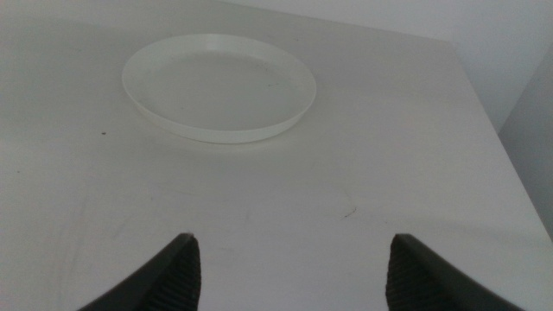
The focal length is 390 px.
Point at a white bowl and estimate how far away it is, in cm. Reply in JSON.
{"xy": [219, 85], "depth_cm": 40.8}
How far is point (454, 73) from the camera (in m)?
0.51
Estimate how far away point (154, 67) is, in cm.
41.0
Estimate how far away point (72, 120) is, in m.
0.34
